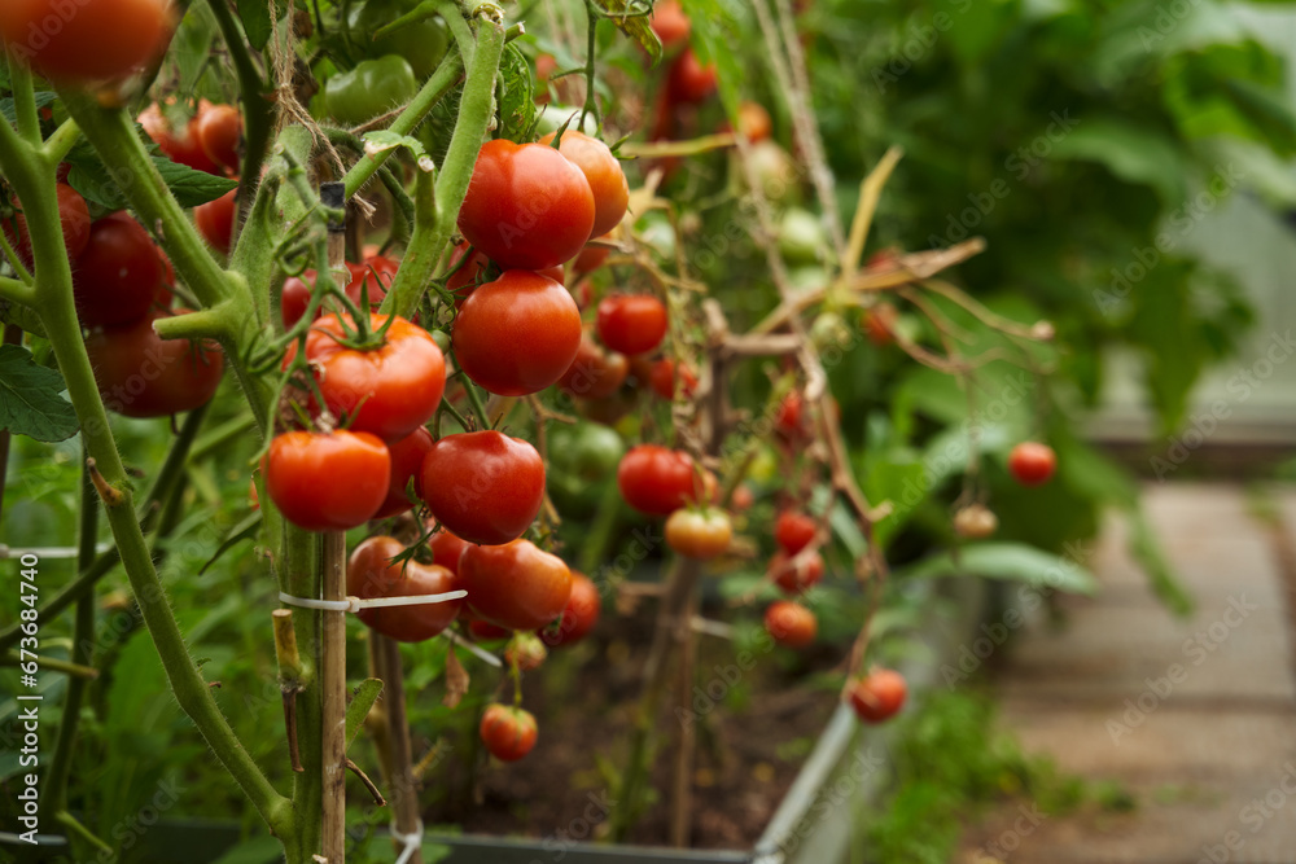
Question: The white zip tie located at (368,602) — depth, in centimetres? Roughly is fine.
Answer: 68

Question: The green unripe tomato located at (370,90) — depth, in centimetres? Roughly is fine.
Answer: 74

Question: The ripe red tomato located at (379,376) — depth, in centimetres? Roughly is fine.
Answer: 59

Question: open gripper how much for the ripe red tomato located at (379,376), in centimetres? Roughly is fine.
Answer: 7

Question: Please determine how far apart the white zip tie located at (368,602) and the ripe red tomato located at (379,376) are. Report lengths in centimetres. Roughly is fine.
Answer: 14

